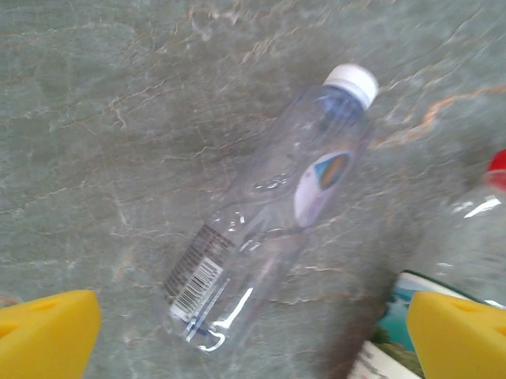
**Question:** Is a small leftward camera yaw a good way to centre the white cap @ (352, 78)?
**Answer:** no

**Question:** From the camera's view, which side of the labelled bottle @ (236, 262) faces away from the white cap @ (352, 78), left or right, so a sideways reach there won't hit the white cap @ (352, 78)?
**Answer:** left

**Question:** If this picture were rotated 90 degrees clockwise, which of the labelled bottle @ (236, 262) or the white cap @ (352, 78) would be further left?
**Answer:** the labelled bottle

